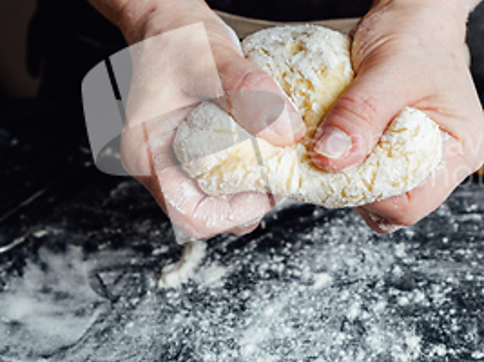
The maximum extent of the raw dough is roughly 170 millimetres.
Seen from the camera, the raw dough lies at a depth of 501 millimetres.
